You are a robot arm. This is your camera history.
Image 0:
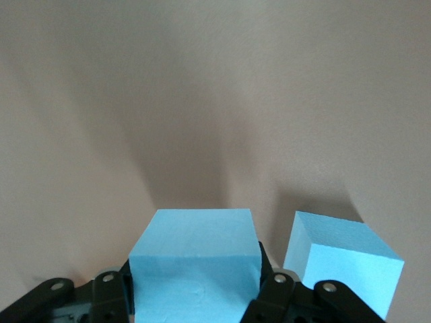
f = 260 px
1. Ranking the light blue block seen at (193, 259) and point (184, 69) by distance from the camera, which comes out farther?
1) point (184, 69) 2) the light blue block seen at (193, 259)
1) point (184, 69)
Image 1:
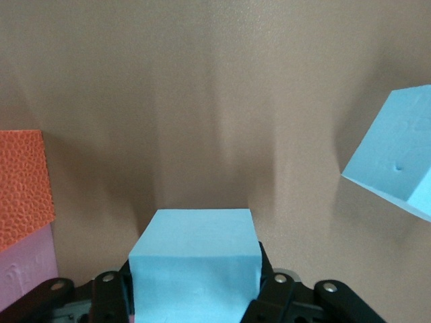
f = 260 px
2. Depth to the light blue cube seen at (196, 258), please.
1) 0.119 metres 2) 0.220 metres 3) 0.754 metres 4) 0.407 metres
1) 0.119 metres
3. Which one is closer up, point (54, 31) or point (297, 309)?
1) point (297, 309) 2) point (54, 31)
1) point (297, 309)
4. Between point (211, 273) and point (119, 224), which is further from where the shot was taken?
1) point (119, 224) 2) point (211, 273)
1) point (119, 224)
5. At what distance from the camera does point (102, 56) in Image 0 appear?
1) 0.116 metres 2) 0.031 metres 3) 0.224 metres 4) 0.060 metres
3) 0.224 metres
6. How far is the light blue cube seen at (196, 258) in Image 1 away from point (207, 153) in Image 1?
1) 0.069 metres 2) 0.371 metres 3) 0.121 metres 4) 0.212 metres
1) 0.069 metres
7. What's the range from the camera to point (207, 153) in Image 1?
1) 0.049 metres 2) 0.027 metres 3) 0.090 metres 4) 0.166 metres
4) 0.166 metres
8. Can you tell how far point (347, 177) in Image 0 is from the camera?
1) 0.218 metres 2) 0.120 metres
1) 0.218 metres
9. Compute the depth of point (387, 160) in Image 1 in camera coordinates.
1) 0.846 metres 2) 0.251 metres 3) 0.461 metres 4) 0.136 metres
4) 0.136 metres
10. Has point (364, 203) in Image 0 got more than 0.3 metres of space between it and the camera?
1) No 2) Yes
1) No
